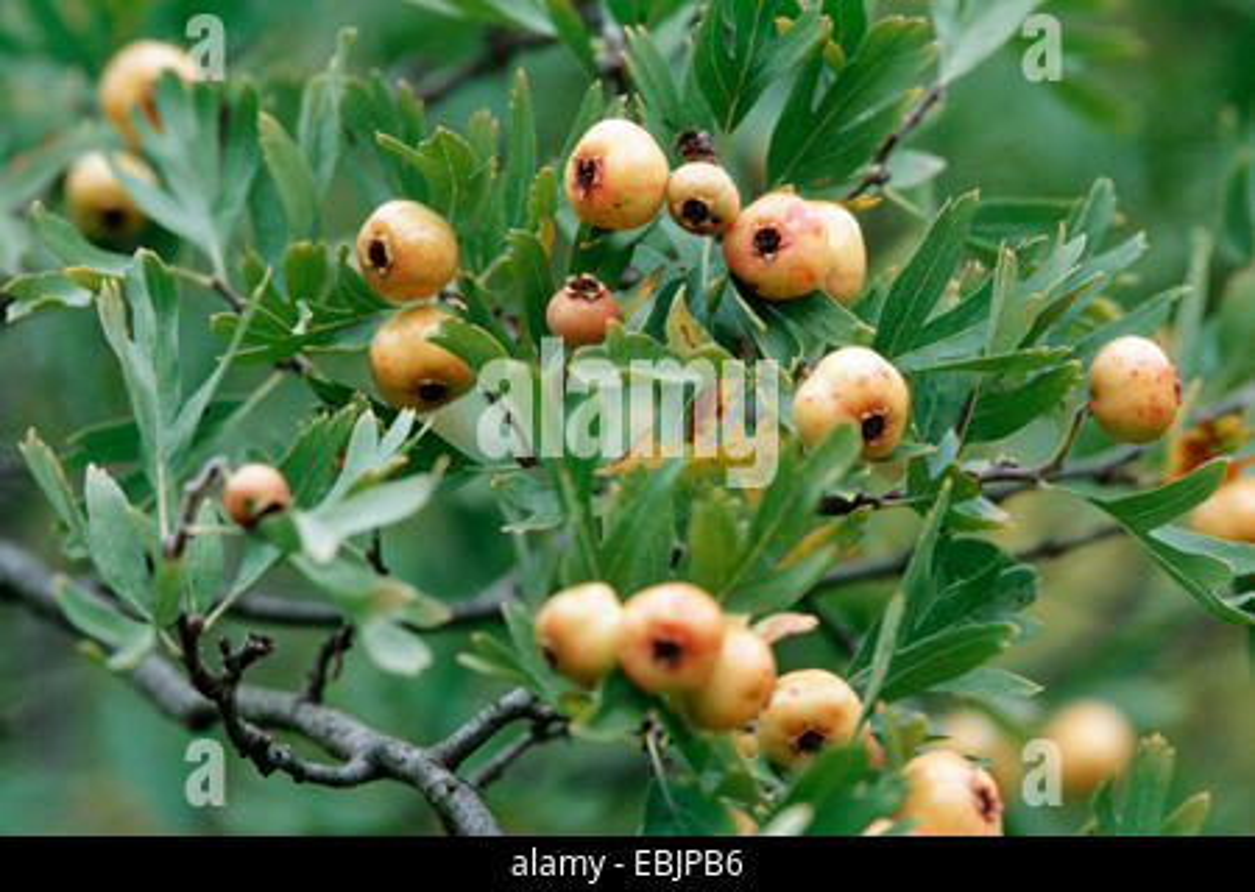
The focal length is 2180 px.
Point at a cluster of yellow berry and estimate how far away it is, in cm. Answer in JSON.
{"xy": [743, 689], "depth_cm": 30.3}
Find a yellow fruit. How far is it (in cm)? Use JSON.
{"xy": [854, 400], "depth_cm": 32.6}
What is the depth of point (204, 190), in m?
0.426
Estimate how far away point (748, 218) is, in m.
0.345
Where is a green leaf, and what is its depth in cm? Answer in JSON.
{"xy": [793, 505], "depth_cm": 30.7}
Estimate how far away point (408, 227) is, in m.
0.362
